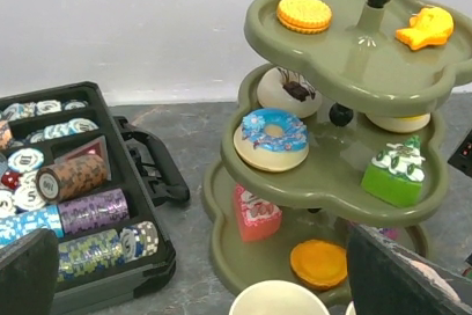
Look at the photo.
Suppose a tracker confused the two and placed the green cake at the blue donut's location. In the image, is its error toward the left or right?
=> Left
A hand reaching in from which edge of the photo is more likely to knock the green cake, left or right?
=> Right
